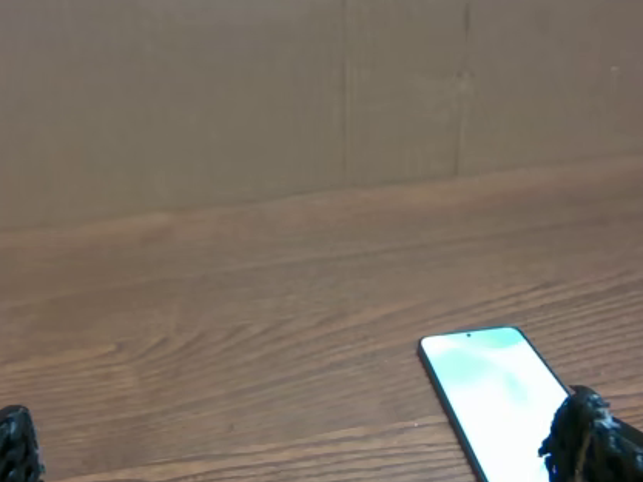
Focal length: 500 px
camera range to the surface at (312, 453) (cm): 29
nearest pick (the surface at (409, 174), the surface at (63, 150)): surface at (63, 150)
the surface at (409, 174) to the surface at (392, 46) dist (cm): 15
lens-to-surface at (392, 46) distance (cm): 57
